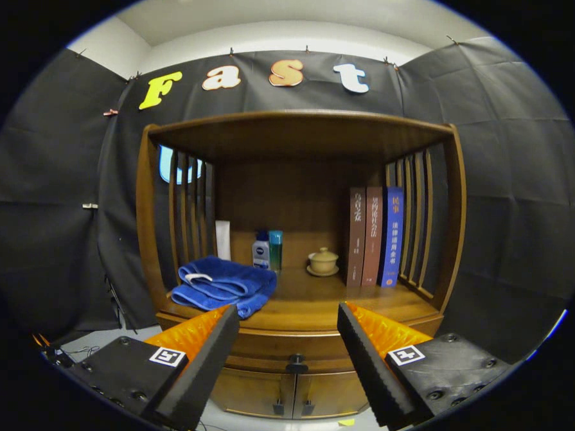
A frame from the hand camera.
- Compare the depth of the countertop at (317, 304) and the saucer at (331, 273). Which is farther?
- The saucer.
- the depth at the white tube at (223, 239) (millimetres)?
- 564 millimetres.
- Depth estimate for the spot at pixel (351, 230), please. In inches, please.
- 18 inches.
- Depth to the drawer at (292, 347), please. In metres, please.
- 0.27 metres.
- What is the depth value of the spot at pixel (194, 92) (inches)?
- 38 inches.
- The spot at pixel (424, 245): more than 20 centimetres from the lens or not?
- Yep.
